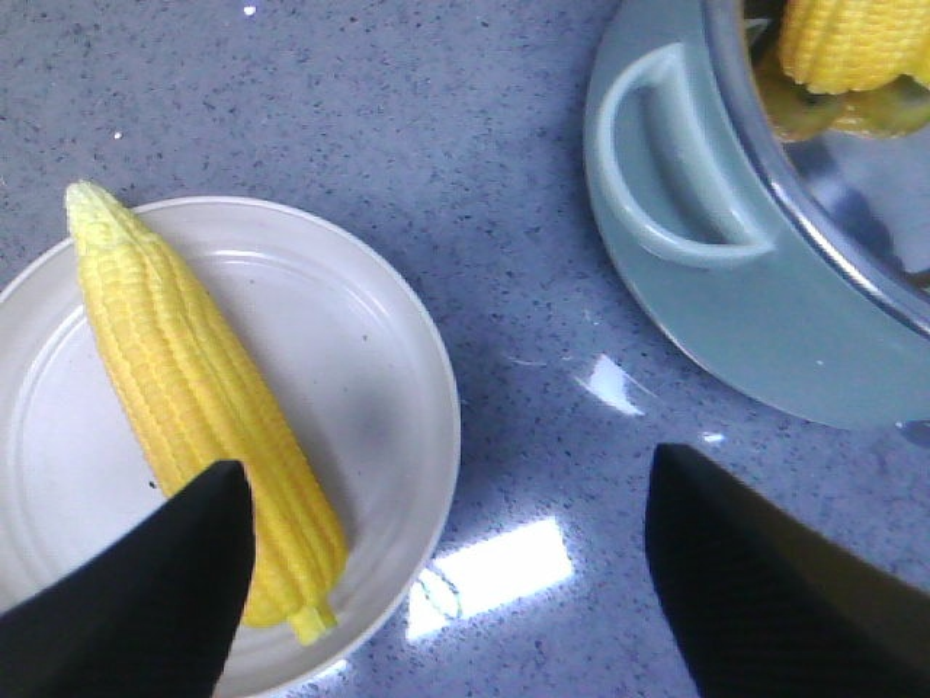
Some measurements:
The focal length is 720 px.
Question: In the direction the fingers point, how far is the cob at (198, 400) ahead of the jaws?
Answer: 129 millimetres

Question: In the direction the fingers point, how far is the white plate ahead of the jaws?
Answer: 187 millimetres

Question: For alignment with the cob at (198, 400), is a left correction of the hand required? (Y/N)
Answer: Y

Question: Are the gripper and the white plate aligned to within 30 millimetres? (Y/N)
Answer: N

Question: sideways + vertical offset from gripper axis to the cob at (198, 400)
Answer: 89 millimetres to the left, 50 millimetres down

